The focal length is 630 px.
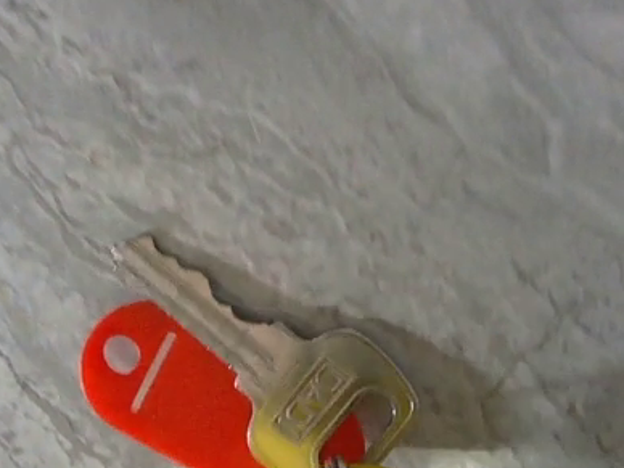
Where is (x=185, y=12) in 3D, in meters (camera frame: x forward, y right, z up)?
(0.089, -0.017, 0.031)

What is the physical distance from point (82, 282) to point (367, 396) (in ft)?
0.166

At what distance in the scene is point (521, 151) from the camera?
3.29 inches

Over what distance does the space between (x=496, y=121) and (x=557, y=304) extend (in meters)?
0.028

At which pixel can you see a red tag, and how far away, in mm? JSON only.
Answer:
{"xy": [174, 396], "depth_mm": 102}

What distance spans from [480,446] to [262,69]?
66 mm

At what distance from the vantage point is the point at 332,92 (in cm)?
8.7

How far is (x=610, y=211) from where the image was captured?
0.083 m

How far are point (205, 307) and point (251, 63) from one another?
3.8cm

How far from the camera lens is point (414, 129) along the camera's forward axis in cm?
8.6

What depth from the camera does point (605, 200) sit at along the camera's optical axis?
8.3cm

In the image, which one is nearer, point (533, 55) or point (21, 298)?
point (533, 55)

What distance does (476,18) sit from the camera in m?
0.081

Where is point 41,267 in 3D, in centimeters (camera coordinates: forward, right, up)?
(10.6, -4.5, -0.6)

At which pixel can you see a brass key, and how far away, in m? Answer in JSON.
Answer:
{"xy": [319, 396], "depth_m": 0.095}

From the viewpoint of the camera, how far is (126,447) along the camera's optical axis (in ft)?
0.370

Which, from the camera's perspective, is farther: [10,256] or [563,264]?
[10,256]

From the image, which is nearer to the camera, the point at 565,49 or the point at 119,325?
the point at 565,49

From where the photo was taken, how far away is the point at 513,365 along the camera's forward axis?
9.2 centimetres
